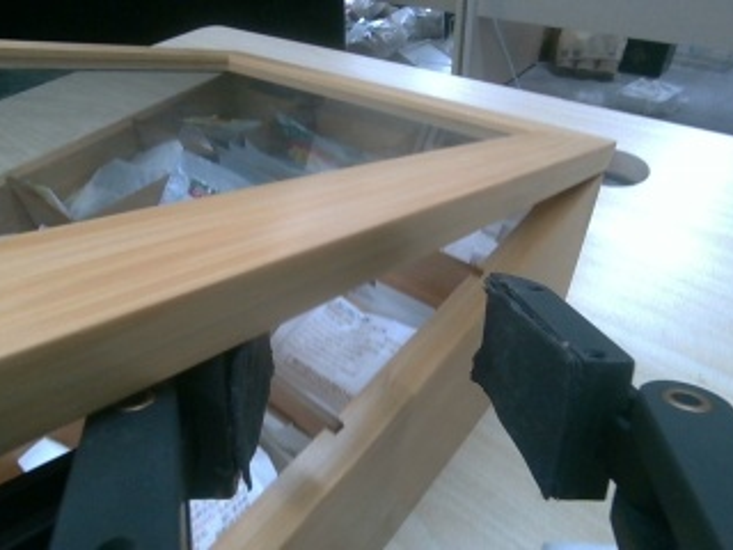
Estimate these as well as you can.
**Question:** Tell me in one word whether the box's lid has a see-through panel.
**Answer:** Yes

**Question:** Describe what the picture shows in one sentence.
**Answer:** A wooden box with a partly raised, clear-paneled lid sits on a light table, holding packets in divided sections, with two black gripper fingers in front.

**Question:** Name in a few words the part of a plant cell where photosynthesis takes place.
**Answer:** The chloroplast

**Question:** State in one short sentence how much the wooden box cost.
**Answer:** The photo can't show what the wooden box cost.

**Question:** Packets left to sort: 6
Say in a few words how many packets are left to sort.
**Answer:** 6 packets

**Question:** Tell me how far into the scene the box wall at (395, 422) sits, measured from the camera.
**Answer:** 12.8 cm.

